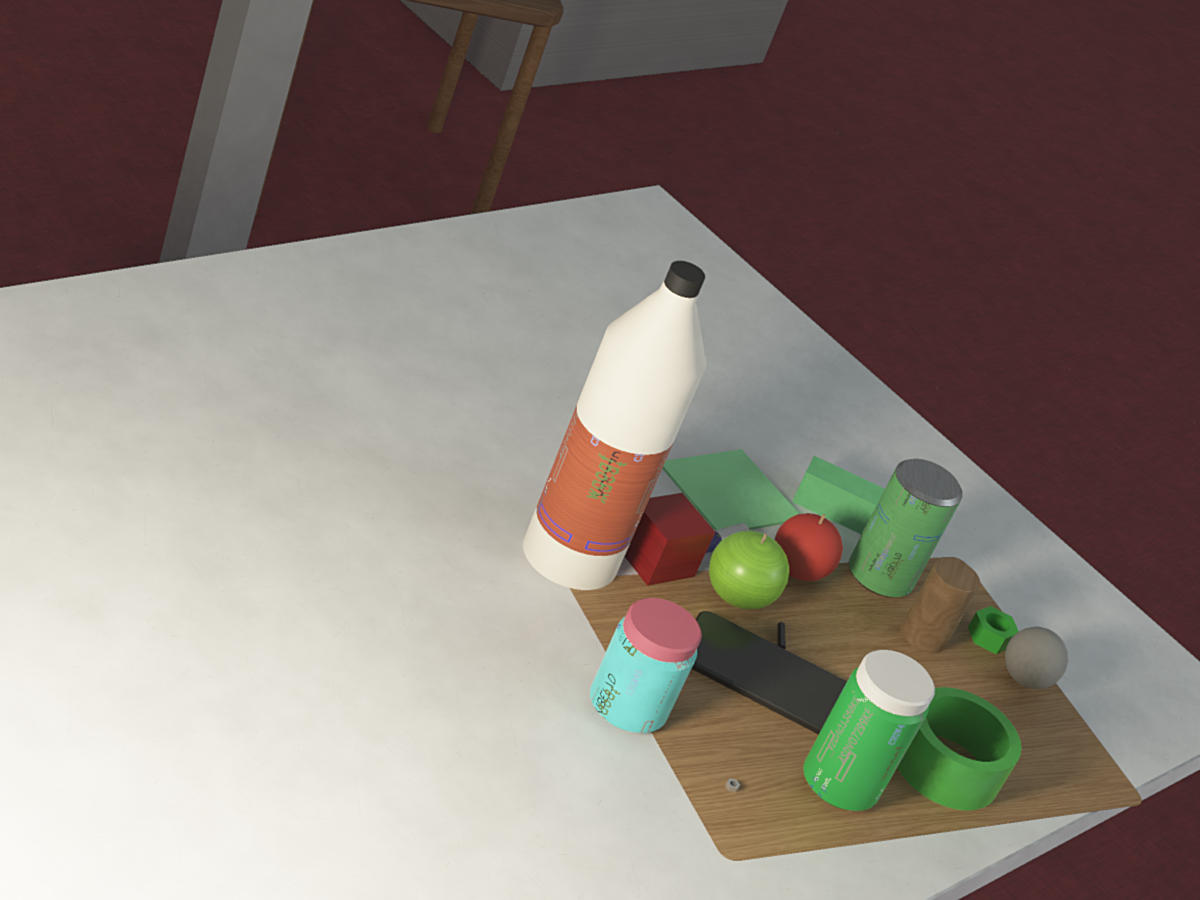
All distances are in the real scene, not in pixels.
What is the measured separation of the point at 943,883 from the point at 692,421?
58.7 cm

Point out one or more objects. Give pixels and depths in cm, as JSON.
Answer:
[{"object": "ball", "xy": [1036, 657], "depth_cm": 193.6}, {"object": "bottle", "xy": [620, 435], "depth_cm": 177.7}]

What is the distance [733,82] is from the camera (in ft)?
14.813

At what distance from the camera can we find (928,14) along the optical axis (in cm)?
517.5

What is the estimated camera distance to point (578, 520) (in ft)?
6.009

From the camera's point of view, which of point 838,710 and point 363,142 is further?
point 363,142

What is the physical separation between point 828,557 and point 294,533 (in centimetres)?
48.8

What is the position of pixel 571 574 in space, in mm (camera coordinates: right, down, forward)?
(-25, 108, 1864)

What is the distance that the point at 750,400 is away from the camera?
2206 millimetres

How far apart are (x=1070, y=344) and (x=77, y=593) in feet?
9.028

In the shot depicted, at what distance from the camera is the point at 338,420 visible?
1955 mm

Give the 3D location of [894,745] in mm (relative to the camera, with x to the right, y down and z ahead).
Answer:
(235, 235, 1712)

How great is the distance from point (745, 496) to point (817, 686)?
261mm

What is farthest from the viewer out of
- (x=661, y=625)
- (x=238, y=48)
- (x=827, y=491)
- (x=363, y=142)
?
(x=363, y=142)

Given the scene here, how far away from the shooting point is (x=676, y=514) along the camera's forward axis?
6.276 ft

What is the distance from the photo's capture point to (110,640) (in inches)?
64.73

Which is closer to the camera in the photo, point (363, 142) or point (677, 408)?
point (677, 408)

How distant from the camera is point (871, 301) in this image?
155.90 inches
